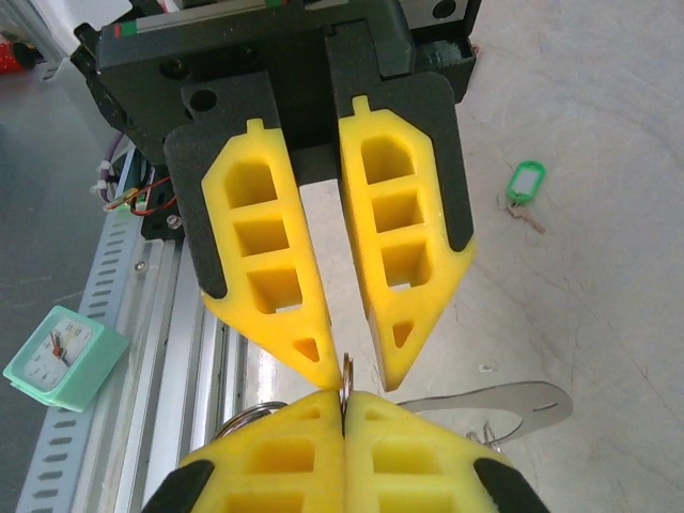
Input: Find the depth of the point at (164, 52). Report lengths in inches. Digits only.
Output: 3.7
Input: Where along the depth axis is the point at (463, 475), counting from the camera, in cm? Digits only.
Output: 6.0
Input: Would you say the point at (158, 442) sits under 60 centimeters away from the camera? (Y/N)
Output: Y
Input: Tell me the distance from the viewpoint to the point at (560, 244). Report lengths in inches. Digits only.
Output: 12.2
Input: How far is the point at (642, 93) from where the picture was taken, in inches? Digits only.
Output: 14.8
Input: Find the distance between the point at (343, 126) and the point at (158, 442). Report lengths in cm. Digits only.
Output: 27.6
